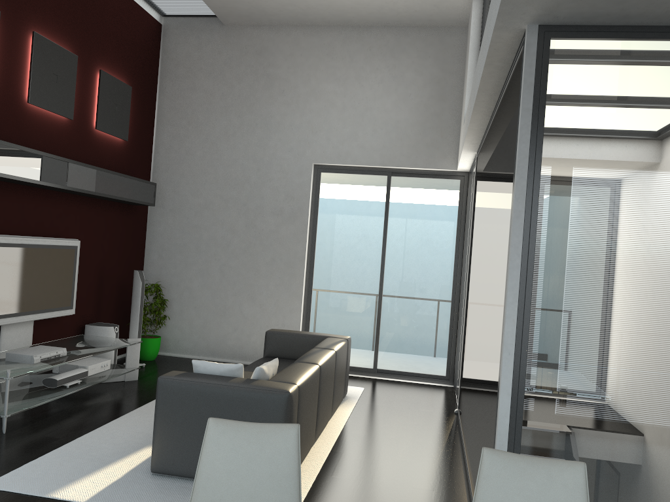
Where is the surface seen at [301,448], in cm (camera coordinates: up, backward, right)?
(-138, -407, -24)

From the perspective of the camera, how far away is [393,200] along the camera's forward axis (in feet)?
24.6

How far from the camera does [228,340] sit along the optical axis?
25.3 feet

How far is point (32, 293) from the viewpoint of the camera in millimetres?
5472

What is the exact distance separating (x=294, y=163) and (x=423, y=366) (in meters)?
3.11

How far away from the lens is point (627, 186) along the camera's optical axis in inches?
105

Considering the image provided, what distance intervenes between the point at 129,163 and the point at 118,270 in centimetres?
138

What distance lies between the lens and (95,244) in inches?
266

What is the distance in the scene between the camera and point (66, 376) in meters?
5.33

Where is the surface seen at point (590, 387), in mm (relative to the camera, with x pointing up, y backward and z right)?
(-631, -2673, 1177)

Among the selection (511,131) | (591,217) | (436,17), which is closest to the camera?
(591,217)

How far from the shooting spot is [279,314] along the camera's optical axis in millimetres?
7608

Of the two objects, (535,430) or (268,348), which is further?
(268,348)

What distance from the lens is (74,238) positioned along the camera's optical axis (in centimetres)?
637

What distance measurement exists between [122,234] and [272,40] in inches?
126

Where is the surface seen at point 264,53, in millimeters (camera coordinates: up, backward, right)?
(2626, -7698, -942)

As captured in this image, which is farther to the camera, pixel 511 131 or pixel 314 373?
pixel 314 373

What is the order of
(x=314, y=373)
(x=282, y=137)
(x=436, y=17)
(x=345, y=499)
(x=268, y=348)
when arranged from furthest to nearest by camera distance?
1. (x=282, y=137)
2. (x=436, y=17)
3. (x=268, y=348)
4. (x=314, y=373)
5. (x=345, y=499)

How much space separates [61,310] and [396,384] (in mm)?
3891

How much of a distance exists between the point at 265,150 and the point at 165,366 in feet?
9.97

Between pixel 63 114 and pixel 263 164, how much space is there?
2.53 m

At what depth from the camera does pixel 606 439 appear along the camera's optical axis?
2657 mm

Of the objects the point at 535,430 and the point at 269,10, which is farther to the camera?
the point at 269,10
